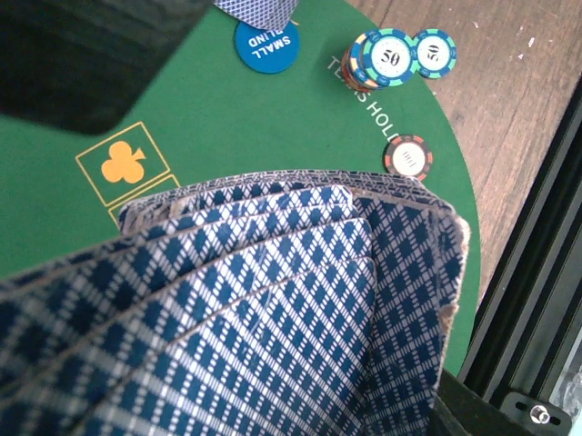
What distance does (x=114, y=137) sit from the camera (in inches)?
10.44

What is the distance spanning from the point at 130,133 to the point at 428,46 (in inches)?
9.70

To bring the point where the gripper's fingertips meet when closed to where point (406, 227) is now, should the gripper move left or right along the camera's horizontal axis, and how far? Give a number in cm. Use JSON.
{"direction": "right", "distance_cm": 1.8}

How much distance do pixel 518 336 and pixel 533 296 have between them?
0.04 meters

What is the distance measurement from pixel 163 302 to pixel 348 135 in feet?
0.85

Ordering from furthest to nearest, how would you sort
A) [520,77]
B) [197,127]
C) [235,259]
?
[520,77]
[197,127]
[235,259]

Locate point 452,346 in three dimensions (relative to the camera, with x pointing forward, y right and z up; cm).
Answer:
(29.9, 13.3, -10.6)

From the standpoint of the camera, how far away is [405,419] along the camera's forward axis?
65mm

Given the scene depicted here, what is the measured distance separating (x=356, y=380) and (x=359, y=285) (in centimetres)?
2.0

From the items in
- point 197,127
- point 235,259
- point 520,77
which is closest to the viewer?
point 235,259

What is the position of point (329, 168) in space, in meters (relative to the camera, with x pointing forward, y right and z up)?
(0.284, 0.028, 0.042)

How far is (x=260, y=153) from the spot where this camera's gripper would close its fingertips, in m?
0.20

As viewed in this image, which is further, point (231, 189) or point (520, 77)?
point (520, 77)

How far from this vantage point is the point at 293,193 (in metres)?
0.06

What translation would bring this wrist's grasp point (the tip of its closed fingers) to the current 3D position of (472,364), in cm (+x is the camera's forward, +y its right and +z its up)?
(22.6, 16.1, -9.6)

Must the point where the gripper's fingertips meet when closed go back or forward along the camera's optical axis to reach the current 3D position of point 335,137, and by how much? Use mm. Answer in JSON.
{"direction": "forward", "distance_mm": 188}

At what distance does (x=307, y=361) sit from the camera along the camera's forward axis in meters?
0.06

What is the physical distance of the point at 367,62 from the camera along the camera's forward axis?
0.25m

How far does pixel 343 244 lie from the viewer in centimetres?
6.2

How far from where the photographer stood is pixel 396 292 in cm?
6.3

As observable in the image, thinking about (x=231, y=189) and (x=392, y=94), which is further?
(x=392, y=94)

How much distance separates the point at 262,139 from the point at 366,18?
0.13 m

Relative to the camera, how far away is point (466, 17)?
29.4 centimetres

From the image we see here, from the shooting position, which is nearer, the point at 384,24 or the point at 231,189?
the point at 231,189

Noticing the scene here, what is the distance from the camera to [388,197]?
0.06 m

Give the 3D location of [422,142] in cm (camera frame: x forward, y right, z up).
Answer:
(28.8, 10.4, 6.4)

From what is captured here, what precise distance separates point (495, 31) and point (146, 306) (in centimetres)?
35.9
